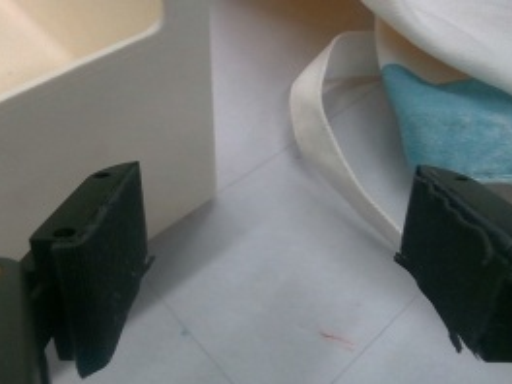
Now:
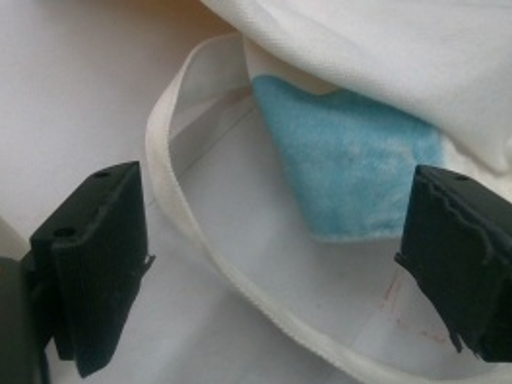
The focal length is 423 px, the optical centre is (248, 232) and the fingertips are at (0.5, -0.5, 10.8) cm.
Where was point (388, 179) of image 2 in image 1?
[491, 141]
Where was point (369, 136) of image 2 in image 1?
[479, 111]
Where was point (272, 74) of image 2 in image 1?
[400, 64]
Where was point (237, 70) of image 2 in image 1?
[364, 61]
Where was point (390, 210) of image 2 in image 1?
[491, 162]
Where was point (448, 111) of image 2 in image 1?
out of view
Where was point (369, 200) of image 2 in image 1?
[474, 155]
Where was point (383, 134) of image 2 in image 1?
[489, 111]
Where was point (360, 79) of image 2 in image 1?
[481, 67]
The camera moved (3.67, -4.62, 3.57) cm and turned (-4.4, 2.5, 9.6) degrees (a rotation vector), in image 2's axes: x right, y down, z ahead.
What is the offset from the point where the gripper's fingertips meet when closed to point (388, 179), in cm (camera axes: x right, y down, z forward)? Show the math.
Match in image 1: (491, 141)
Lens distortion: small
Corrected for the turn = (491, 141) rotated by (4.4, -2.5, -9.6) degrees = (451, 71)
Shift in y = 71 - 179 = -108 px
Pixels from centre = 71 - 232 = -161 px
Depth = (focal length · move down - pixels from centre · move ahead) / shift = (423 · (-4.62) - (-161) · 3.57) / (-108) = (-1954.26 - (-574.77)) / (-108) = -1379.49 / (-108) = 12.8 cm
Right of the camera = (x - centre x) · depth / focal length = (388 - 248) · 12.8 / 423 = 4.2 cm
Down from the camera = (y - centre y) · depth / focal length = (179 - 232) · 12.8 / 423 = -1.6 cm
Offset = (right, down, depth) - fingertips = (4.2, -1.6, 12.8) - (0.5, -0.5, 10.8) = (3.7, -1.1, 2.0) cm
If I closed now, would that point be between the fingertips? no
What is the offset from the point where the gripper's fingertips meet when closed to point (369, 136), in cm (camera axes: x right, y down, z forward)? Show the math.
Match in image 1: (479, 111)
Lens distortion: small
Corrected for the turn = (479, 111) rotated by (4.4, -2.5, -9.6) degrees = (436, 42)
Shift in y = 42 - 136 = -94 px
Pixels from centre = 42 - 232 = -190 px
Depth = (focal length · move down - pixels from centre · move ahead) / shift = (423 · (-4.62) - (-190) · 3.57) / (-94) = (-1954.26 - (-678.3)) / (-94) = -1275.96 / (-94) = 13.6 cm
Right of the camera = (x - centre x) · depth / focal length = (369 - 248) · 13.6 / 423 = 3.9 cm
Down from the camera = (y - centre y) · depth / focal length = (136 - 232) · 13.6 / 423 = -3.1 cm
Offset = (right, down, depth) - fingertips = (3.9, -3.1, 13.6) - (0.5, -0.5, 10.8) = (3.4, -2.6, 2.8) cm
If I closed now, would that point be between the fingertips? no
